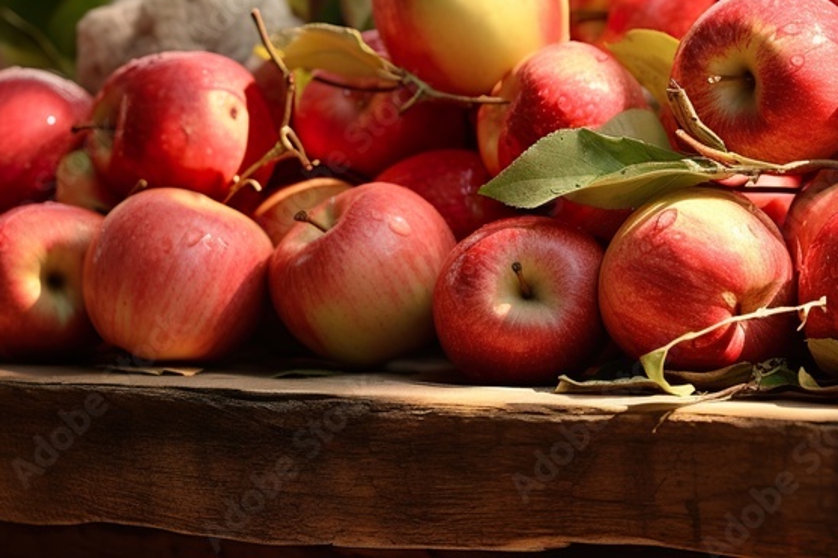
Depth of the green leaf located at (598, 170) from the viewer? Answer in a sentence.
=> I'd say 80 cm.
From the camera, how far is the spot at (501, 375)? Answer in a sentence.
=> It's 80 cm away.
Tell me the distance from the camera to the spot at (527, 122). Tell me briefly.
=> Close to 85 cm.
